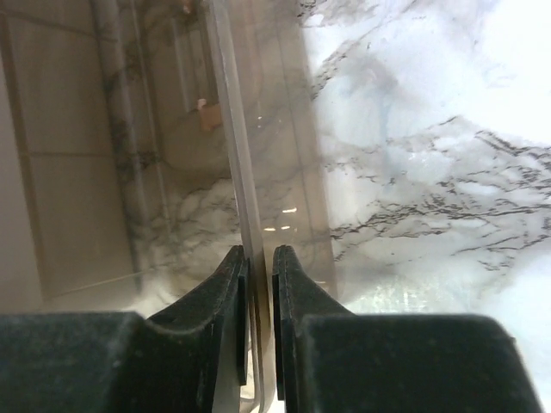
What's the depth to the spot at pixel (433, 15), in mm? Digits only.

173

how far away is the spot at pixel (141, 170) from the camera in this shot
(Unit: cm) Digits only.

33.3

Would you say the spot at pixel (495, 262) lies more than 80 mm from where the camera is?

yes

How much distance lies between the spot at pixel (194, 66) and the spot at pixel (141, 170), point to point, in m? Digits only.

0.118

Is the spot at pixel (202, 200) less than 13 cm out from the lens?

no

